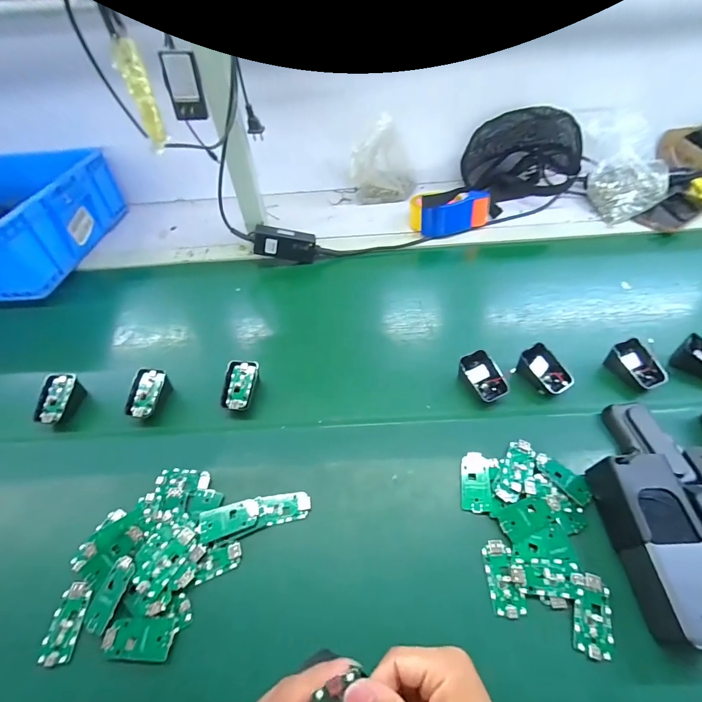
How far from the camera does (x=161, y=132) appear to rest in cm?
26.9

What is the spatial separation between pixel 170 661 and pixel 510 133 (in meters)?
1.024

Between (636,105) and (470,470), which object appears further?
(636,105)

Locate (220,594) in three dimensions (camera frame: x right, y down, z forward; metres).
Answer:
(-0.132, 0.245, 0.371)

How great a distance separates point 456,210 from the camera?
734mm

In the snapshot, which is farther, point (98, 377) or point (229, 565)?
point (98, 377)

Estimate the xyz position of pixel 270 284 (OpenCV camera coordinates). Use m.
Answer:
(-0.167, -0.139, 0.767)

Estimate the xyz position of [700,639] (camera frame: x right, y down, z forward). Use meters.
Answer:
(0.279, 0.231, 0.294)

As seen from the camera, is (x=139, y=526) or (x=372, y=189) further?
(x=372, y=189)

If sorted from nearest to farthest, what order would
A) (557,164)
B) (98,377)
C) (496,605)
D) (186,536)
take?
(496,605)
(186,536)
(98,377)
(557,164)

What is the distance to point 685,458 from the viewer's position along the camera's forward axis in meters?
0.417

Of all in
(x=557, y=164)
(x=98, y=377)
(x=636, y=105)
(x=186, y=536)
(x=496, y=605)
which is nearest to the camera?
(x=496, y=605)

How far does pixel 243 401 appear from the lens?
0.498 meters

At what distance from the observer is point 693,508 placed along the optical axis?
13.64 inches

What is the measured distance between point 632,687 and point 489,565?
13.4 cm

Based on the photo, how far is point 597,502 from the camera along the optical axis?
396 millimetres

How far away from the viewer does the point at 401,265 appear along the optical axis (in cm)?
79.6

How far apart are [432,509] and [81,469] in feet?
1.922

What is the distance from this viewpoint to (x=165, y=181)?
944 millimetres

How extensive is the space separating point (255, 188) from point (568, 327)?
23.01 inches

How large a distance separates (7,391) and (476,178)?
1.036 meters

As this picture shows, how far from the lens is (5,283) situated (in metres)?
0.674

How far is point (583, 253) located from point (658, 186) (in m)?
0.171
